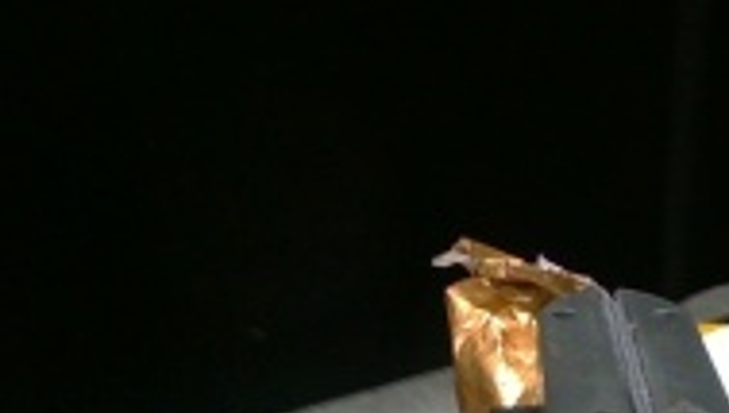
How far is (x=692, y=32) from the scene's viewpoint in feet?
4.11

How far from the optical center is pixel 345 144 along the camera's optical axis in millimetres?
1192

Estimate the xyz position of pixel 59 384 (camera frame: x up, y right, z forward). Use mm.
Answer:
(-246, -404, 1226)

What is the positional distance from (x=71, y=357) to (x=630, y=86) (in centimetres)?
89.0

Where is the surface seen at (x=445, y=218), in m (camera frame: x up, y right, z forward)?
(-0.018, 0.126, 1.275)

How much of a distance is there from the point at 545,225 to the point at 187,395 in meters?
0.60

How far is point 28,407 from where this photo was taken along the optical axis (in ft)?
4.03

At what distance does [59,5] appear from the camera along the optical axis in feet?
3.42

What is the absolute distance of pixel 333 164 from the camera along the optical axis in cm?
119.7

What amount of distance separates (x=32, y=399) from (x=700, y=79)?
1.08 meters

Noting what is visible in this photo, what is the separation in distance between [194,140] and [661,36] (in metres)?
0.69

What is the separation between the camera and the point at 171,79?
3.620 feet

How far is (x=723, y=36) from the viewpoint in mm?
1277

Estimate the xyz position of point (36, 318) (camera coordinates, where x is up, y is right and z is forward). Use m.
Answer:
(-0.150, -0.413, 1.181)

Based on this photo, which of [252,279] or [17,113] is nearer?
[17,113]

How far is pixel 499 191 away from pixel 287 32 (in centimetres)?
38.7

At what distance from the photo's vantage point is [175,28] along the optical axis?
3.553 feet

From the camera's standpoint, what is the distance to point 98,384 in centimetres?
124.1

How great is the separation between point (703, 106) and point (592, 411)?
4.465 ft
